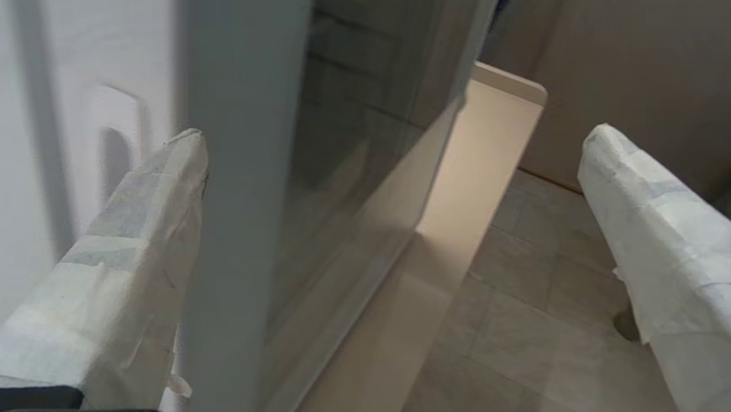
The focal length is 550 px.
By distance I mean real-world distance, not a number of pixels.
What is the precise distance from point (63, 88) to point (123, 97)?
0.065 ft

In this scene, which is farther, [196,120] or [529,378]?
[529,378]

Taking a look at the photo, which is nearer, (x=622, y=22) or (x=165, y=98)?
(x=165, y=98)

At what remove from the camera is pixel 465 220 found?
642 mm

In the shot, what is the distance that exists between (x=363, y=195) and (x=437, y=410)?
137.9 centimetres

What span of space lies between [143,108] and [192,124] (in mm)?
13

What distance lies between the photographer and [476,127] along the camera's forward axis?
81.8 centimetres

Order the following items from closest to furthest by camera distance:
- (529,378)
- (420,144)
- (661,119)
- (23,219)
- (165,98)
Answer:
(165,98), (23,219), (420,144), (529,378), (661,119)

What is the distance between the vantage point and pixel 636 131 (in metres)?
2.149

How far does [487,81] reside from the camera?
3.035ft

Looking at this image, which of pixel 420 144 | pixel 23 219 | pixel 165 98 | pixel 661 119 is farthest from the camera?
pixel 661 119

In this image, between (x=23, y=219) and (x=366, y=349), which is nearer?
(x=23, y=219)

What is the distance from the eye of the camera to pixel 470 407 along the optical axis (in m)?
1.614

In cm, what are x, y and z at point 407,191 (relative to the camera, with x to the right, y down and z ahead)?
(3.4, -1.3, 46.4)

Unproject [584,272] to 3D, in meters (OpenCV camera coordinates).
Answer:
(0.845, 0.256, 2.164)

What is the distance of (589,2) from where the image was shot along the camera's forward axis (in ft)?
6.517

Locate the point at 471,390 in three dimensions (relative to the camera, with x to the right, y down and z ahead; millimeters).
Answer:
(310, 540, 1653)

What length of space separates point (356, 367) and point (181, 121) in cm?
35.6

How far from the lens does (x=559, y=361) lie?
1.816m

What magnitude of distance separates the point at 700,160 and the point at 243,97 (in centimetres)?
237.9

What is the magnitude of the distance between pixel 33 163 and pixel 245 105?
6.7 centimetres

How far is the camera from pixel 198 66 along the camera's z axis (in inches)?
5.30

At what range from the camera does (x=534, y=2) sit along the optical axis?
2061 millimetres
